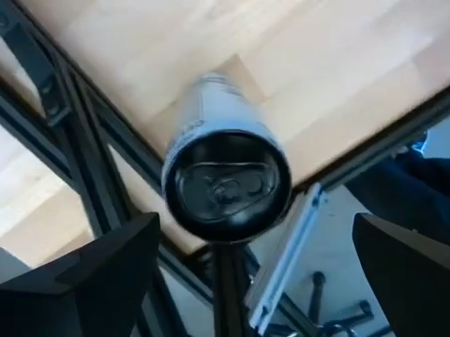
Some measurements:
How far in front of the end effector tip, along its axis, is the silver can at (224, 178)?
1.0 inches.

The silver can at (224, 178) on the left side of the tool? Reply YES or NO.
YES.

